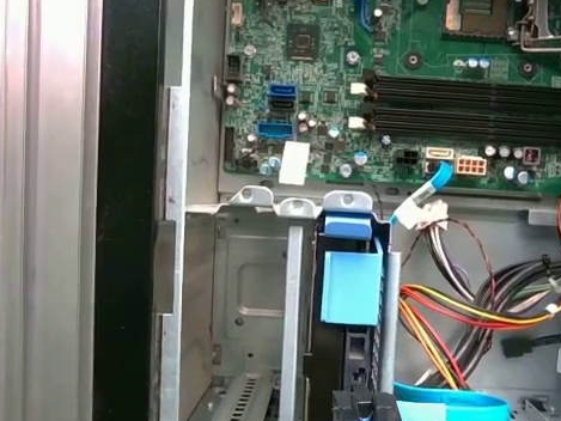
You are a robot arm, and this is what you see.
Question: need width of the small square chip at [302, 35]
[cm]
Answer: 2.1 cm

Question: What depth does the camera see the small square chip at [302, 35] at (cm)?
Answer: 30.4 cm

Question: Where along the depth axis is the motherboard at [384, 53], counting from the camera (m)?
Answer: 0.305 m

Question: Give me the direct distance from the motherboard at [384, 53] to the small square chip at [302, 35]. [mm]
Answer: 54 mm

